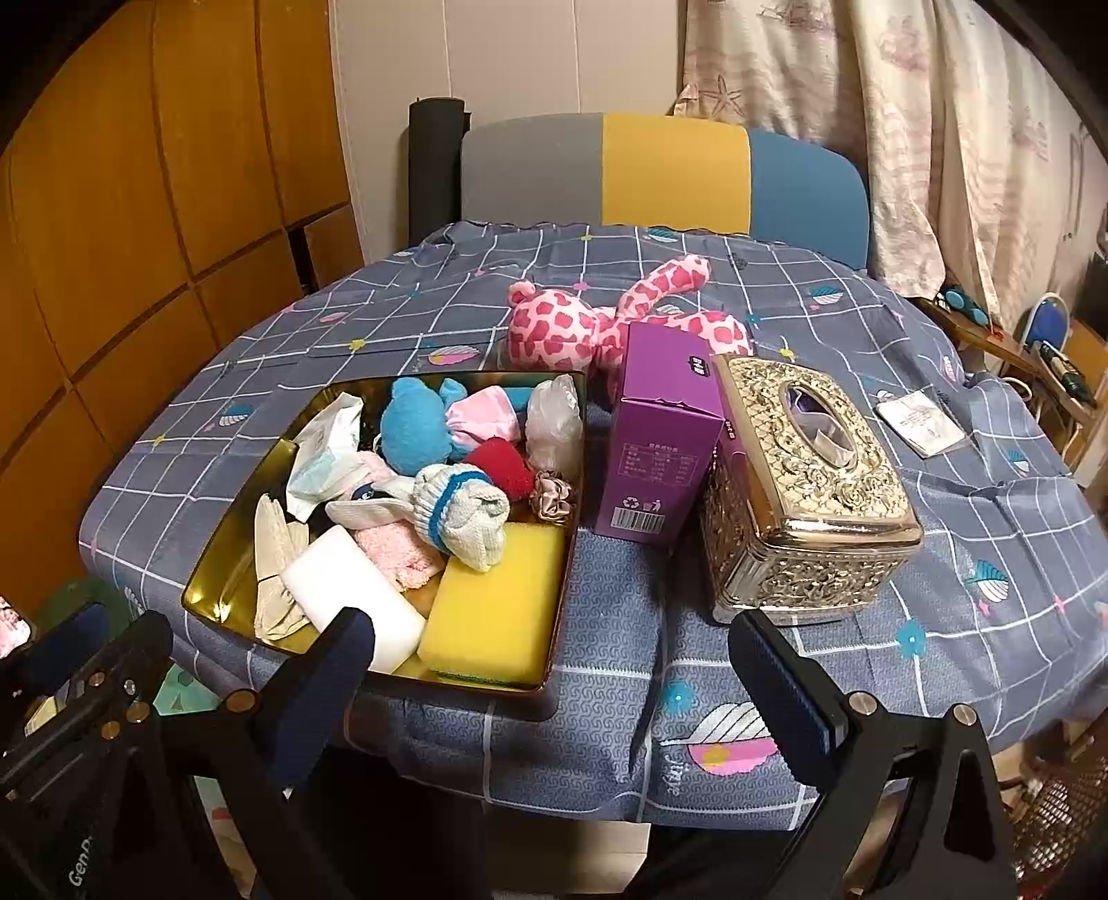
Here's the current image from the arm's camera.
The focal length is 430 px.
Query: In the picture, if the wipes packet @ 325,448 slid a little to the left, would the sideways gap between the wipes packet @ 325,448 and the yellow sponge widen?
Result: yes
Query: After turning the picture upside down, would the white block @ 354,588 end up nearer the top edge than the pink spotted plush @ 562,326?
Result: yes
Query: Viewing this photo the right way up, on which side of the white block @ 354,588 does the pink spotted plush @ 562,326 appear: left or right?
Result: right
Query: If you nudge a selection box from the yellow sponge to the wipes packet @ 325,448 on this image using arrow keys, do you press left or right?
Result: left
Query: If the gripper is at the image centre, which way, left or right, must it move in the image to get away from the ornate tissue box @ 804,484?
Result: left
Query: To reach the ornate tissue box @ 804,484 from the image centre, should the gripper move away from or towards the image's right edge?
Result: towards
